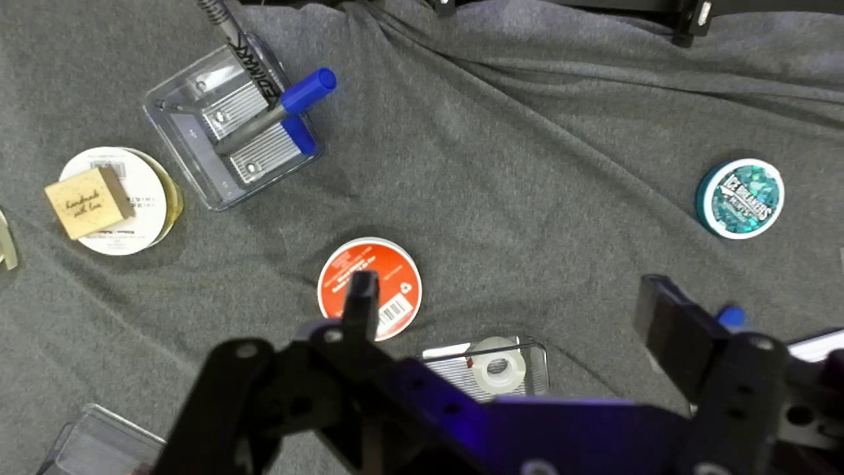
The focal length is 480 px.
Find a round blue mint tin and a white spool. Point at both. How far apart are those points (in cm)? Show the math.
Round blue mint tin: pixel (742, 189), depth ≈ 47.7 cm
White spool: pixel (499, 383), depth ≈ 50.3 cm
Gap in the image plane ≈ 30.9 cm
Depth gap = 50.3 - 47.7 = 2.6 cm
Total distance = sqrt(gap in the image plane^2 + depth gap^2) = sqrt(30.9^2 + 2.6^2) = 31.0 cm
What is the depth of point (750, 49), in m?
0.46
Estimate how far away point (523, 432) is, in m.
0.08
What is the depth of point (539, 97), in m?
0.47
